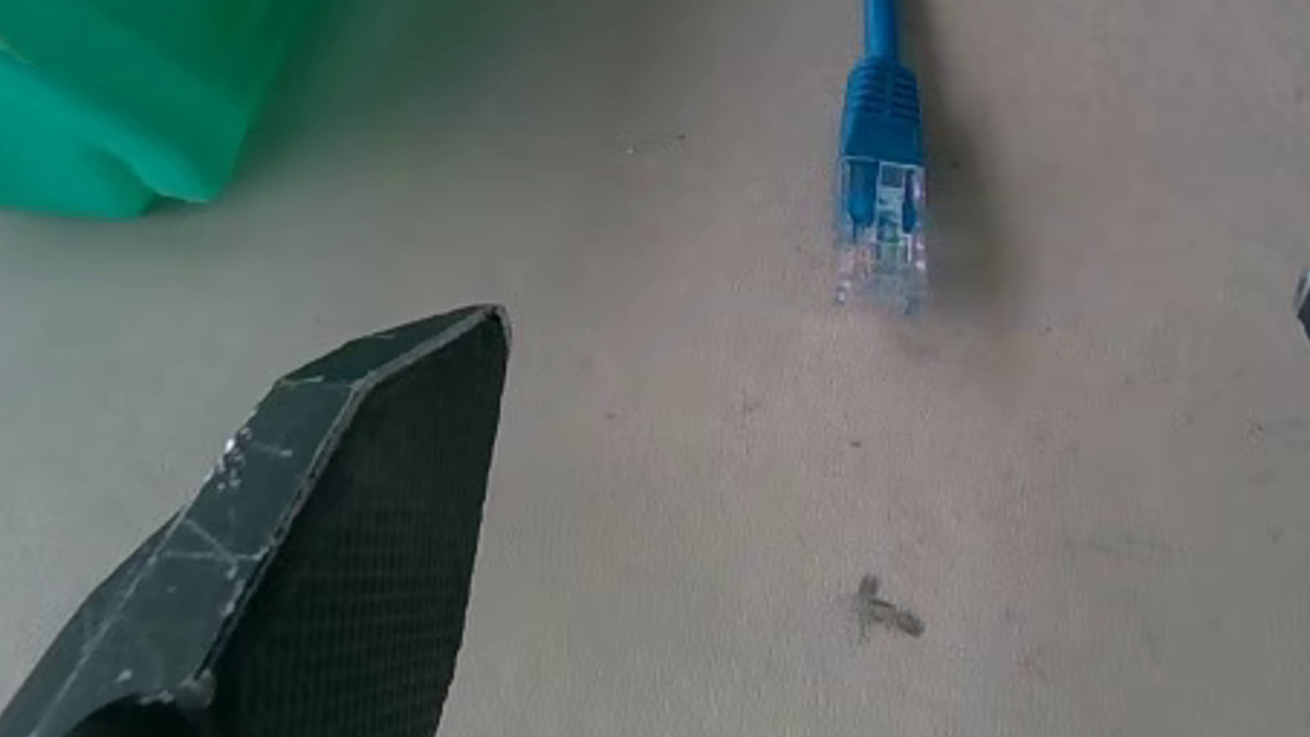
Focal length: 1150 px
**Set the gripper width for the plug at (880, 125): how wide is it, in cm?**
1.2

